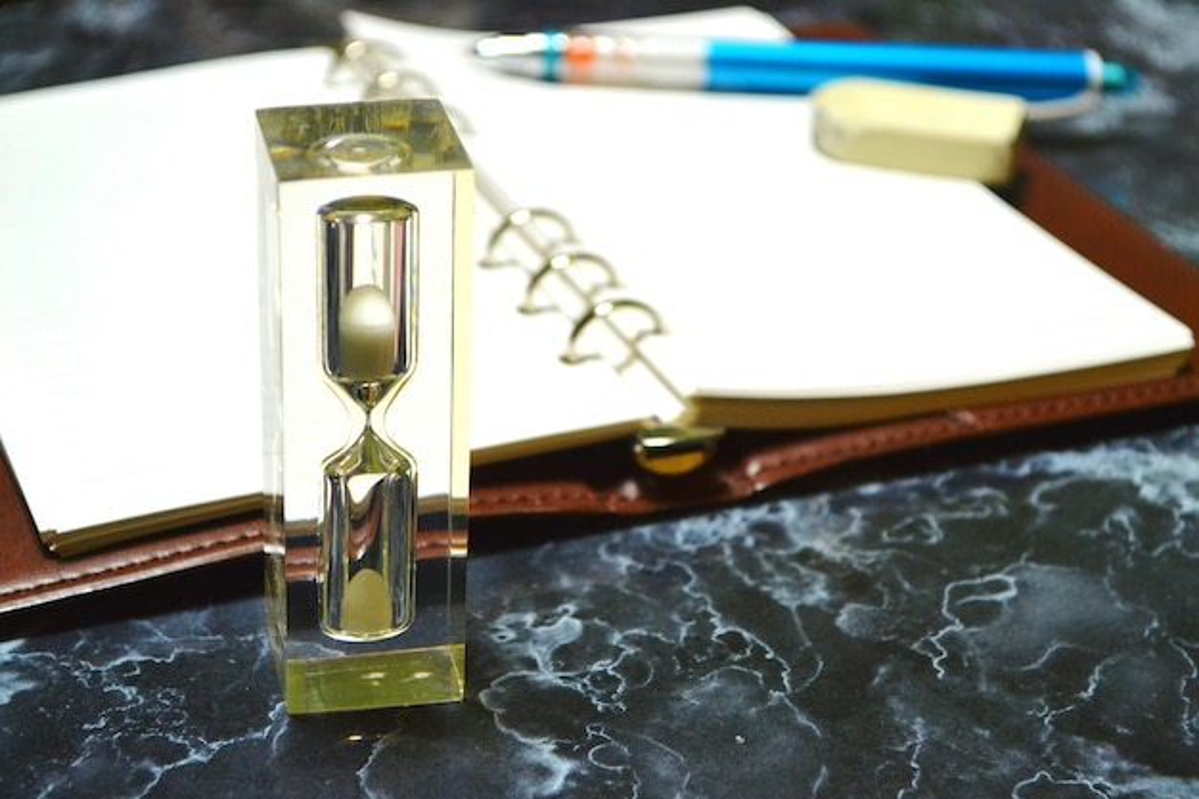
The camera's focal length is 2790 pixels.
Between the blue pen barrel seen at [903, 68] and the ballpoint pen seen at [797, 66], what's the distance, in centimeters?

2.3

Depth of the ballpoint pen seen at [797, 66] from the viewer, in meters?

0.607

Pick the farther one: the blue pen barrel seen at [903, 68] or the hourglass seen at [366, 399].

blue pen barrel

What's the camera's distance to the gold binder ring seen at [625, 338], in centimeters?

48.7

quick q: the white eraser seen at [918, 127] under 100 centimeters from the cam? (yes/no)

Yes

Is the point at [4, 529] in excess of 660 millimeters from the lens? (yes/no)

No

